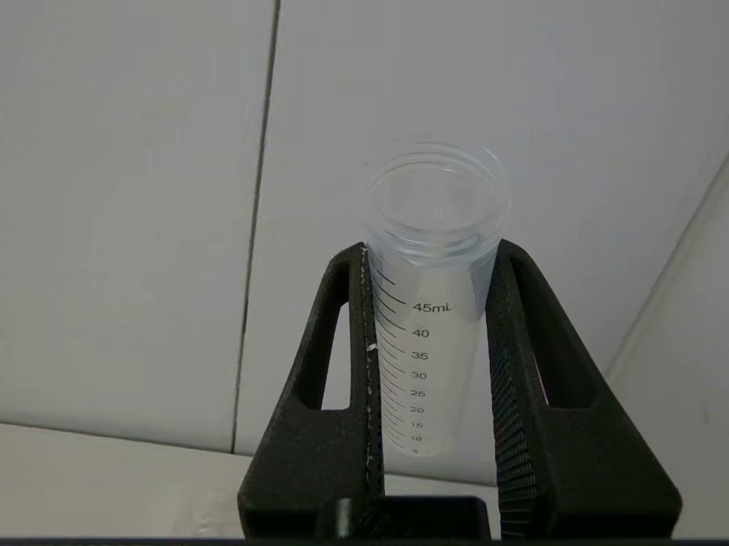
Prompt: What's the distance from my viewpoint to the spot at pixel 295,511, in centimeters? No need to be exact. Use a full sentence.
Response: Measured from the camera, the spot at pixel 295,511 is 9 centimeters away.

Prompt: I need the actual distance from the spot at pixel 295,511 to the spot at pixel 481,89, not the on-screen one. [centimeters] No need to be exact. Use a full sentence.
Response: The segment joining the spot at pixel 295,511 and the spot at pixel 481,89 has a length of 37 centimeters.

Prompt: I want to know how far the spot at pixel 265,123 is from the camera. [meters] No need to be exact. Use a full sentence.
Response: From the lens, the spot at pixel 265,123 is about 0.41 meters away.

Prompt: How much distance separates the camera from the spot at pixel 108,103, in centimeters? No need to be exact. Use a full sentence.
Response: The distance between the lens and the spot at pixel 108,103 is 40 centimeters.

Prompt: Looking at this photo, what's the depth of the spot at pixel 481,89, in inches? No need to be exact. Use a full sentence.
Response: The depth of the spot at pixel 481,89 is 15 inches.

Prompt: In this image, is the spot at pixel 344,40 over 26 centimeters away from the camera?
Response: Yes.

